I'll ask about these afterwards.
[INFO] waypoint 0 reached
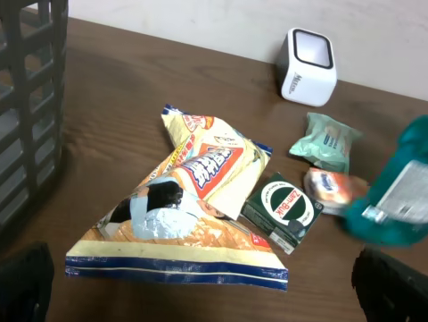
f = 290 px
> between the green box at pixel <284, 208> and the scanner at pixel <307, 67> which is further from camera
the scanner
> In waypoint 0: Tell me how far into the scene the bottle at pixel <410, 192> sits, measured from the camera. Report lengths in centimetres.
about 25.9 centimetres
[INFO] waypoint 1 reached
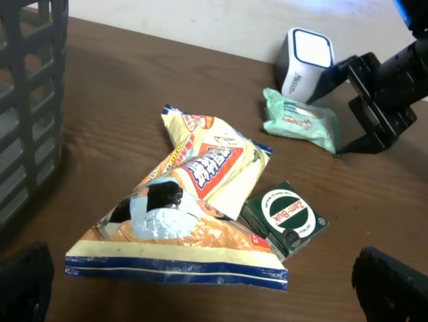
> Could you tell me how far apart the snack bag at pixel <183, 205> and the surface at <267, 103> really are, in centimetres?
about 29.7 centimetres
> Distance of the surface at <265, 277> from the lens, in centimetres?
about 18.1 centimetres
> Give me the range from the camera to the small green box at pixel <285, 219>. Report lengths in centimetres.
about 27.2 centimetres
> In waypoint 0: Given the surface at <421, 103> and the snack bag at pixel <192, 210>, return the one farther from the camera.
the surface at <421, 103>
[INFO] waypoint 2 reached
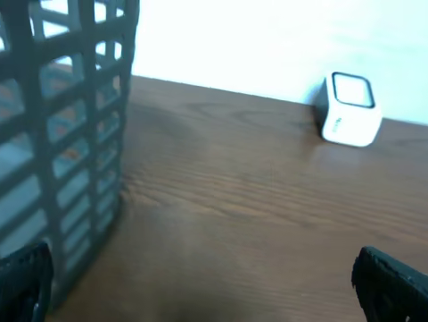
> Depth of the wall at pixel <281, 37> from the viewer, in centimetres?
about 52.8 centimetres
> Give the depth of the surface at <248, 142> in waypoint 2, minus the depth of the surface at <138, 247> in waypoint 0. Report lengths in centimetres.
27.7 centimetres
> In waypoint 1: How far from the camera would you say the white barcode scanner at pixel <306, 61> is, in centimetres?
about 47.2 centimetres
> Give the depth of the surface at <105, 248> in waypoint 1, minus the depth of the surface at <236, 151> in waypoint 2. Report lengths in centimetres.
-26.5 centimetres
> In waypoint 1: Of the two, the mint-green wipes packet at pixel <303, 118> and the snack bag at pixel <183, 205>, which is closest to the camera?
the snack bag
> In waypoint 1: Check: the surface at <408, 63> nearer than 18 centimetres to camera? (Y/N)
N
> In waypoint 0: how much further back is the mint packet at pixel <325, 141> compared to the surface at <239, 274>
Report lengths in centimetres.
about 19.8 centimetres
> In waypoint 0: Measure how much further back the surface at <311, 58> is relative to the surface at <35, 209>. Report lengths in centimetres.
about 23.6 centimetres
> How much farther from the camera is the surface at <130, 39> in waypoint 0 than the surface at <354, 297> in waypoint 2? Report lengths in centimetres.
24.9 centimetres
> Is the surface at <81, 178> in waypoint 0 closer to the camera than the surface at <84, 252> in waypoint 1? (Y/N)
N
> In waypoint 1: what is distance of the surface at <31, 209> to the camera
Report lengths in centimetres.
about 24.2 centimetres
